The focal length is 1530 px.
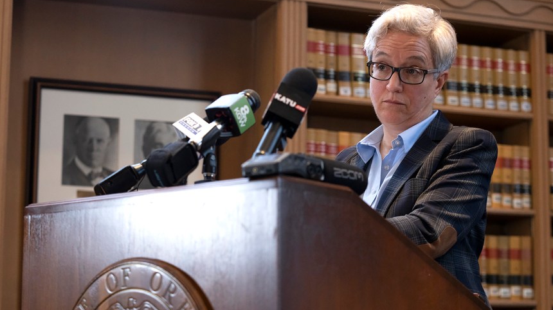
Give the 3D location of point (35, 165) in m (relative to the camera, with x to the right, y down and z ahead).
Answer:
(-0.99, 0.04, 6.26)

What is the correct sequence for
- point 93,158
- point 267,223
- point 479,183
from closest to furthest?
point 267,223
point 479,183
point 93,158

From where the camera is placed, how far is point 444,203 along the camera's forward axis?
9.08ft

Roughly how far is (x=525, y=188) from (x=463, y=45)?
75 centimetres

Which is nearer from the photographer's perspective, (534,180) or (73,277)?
(73,277)

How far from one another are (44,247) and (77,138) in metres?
4.19

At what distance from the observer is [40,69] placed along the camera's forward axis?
649 centimetres

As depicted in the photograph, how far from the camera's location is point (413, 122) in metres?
3.49

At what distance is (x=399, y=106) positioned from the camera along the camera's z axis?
350 cm

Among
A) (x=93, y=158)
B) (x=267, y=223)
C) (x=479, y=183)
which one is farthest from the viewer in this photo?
(x=93, y=158)

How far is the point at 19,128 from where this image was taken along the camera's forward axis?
6.36m

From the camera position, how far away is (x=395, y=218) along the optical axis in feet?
8.58

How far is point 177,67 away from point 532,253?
1.93 meters

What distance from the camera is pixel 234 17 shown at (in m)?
7.14

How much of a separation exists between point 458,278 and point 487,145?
369mm

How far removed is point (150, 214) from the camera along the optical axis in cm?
196

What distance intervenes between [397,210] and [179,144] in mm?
909

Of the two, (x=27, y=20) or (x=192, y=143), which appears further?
(x=27, y=20)

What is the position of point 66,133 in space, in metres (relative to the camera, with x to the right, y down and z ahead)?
(-0.89, -0.09, 6.43)

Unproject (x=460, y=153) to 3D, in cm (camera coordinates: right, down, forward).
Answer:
(37, 0, 303)

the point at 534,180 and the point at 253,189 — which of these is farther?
the point at 534,180

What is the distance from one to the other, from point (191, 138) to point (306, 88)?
0.73 feet

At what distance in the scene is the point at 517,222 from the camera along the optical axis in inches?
295
